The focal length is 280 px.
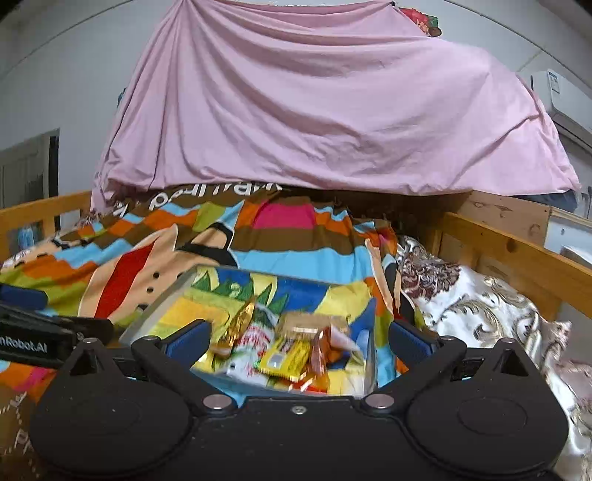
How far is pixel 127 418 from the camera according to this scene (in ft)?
0.140

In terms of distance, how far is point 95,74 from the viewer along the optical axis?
2.915ft

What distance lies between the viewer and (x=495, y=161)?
52.9 centimetres

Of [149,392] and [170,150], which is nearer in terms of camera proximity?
[149,392]

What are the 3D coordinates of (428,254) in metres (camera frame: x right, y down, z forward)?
(0.354, -0.001, 0.700)

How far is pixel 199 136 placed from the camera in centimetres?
78.9

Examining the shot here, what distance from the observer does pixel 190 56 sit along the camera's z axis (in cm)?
79.4

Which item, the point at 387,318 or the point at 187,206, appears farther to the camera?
the point at 187,206

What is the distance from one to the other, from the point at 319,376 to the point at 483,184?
57.5 cm

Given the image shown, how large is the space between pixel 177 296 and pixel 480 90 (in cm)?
86.9

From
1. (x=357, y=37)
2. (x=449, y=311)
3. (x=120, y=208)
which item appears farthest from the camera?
(x=120, y=208)

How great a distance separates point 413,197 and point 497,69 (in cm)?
52.3

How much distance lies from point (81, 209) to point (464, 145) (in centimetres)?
113.7

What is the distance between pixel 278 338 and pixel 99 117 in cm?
137.0

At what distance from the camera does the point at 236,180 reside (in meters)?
0.721

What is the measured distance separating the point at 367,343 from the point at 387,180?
43.2 cm

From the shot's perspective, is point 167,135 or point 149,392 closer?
point 149,392

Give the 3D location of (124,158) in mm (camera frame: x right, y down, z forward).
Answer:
(-588, -325, 755)

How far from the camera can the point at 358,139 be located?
0.627 metres

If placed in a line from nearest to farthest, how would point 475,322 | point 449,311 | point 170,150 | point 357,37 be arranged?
point 475,322 → point 449,311 → point 357,37 → point 170,150

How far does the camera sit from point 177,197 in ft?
2.230

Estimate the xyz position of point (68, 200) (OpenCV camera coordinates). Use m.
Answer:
(-0.709, -0.168, 0.616)

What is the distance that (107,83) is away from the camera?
0.910 m
